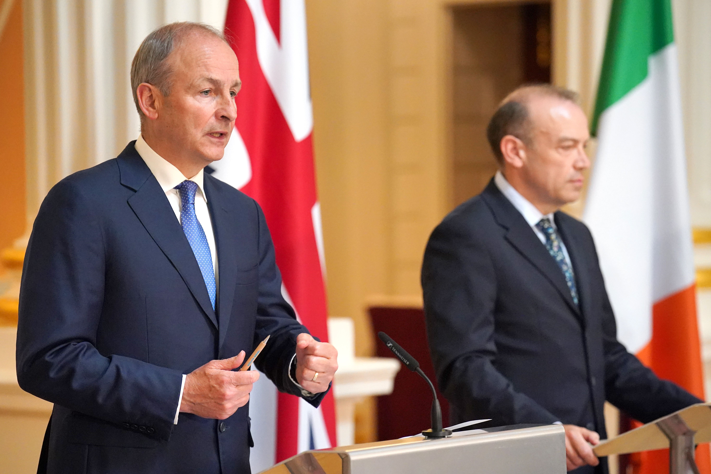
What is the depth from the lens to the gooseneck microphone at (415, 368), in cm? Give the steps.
Opposite edges: (384, 332), (431, 438)
Actual size across the line of sight ≈ 20.0 cm
Apparent size = √((431 - 384)² + (438 - 332)²) = 116 px
Focal length ≈ 1660 px
Distance from the camera = focal length × actual size / apparent size = 1660 × 20.0 / 116 = 286.2 cm
